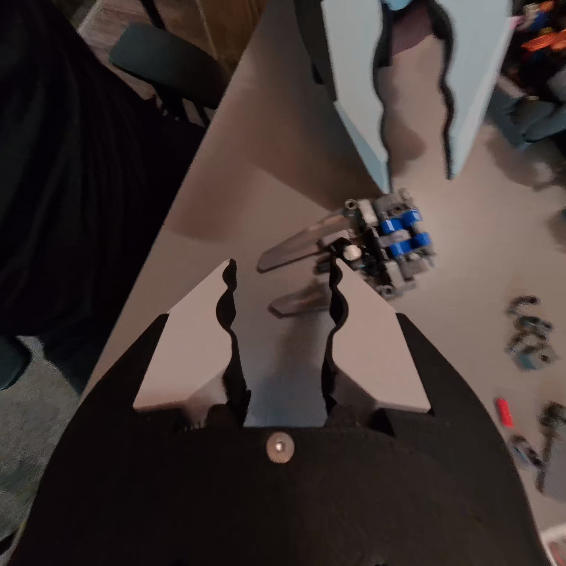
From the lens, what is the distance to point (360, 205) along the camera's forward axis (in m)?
0.16

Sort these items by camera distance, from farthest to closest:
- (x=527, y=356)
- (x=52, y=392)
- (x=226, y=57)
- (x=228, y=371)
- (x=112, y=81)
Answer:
(x=52, y=392) > (x=226, y=57) > (x=112, y=81) > (x=527, y=356) > (x=228, y=371)

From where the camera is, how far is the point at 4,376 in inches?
12.98

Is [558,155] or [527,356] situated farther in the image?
[558,155]

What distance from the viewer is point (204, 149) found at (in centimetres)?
20.3

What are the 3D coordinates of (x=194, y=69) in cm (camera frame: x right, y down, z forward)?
(-14.9, -35.7, 39.7)

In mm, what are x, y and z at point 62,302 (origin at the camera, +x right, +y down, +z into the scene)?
(-230, 20, 248)

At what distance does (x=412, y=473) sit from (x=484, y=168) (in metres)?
0.22

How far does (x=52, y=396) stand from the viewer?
930 millimetres

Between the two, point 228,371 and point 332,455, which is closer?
point 332,455

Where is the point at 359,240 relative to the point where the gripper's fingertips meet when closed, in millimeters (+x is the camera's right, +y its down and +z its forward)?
(54, -16, 18)

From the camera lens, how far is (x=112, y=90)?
0.27m

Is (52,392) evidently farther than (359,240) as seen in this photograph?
Yes

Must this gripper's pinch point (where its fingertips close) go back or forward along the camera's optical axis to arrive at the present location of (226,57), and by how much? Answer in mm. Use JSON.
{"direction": "forward", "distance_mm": 435}

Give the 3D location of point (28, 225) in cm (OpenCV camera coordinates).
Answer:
(-21.0, -4.8, 19.6)

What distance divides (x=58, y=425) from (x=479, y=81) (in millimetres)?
1396

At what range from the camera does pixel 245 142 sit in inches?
7.89

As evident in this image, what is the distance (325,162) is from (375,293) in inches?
5.29

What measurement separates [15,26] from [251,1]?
0.48 meters

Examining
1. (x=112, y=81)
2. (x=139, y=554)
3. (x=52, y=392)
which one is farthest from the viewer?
(x=52, y=392)

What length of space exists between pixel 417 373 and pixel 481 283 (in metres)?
0.14

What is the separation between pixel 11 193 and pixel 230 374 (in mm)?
242

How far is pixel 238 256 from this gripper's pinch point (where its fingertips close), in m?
0.05

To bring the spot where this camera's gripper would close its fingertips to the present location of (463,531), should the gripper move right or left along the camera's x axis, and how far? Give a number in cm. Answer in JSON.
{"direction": "right", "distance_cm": 2.9}

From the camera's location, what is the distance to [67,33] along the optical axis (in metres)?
0.23

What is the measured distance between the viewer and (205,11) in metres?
0.51

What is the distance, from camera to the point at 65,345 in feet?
1.11
